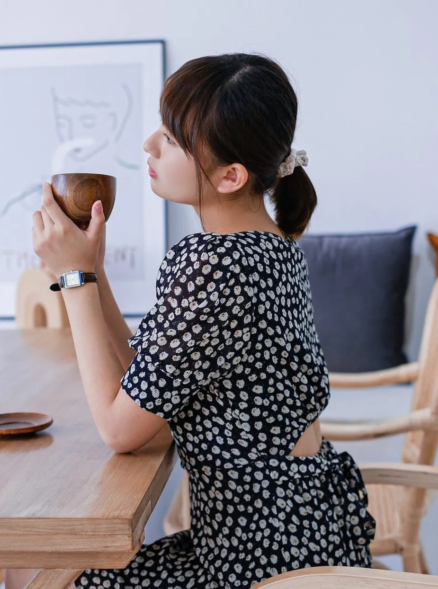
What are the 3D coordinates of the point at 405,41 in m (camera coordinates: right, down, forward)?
(0.73, -1.00, 3.03)

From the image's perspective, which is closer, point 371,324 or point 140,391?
point 140,391

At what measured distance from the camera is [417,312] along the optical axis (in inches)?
121

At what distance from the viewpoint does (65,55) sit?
3.14 m

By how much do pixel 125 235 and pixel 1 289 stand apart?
60 centimetres

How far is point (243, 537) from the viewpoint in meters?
0.93

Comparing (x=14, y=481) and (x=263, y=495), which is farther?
(x=263, y=495)

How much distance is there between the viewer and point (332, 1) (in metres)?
3.04

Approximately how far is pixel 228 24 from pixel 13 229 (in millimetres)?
1236

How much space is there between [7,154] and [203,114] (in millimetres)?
2439

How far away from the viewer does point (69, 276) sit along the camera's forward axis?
0.97m

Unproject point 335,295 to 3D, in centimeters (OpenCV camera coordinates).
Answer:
(44, 0, 284)

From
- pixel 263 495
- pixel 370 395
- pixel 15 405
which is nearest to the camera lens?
pixel 263 495

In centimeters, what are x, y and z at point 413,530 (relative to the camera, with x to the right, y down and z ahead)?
(40, 49, 155)

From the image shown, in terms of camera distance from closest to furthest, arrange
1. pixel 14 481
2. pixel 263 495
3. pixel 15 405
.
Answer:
pixel 14 481
pixel 263 495
pixel 15 405

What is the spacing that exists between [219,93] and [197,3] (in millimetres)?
2310

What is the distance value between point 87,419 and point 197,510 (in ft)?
0.65

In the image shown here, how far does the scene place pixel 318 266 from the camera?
2.86m

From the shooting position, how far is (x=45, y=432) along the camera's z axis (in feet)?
3.20

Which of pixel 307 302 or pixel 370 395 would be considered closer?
pixel 307 302

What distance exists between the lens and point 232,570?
0.93m

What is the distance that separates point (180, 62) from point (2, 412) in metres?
2.36

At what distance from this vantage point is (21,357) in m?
1.47
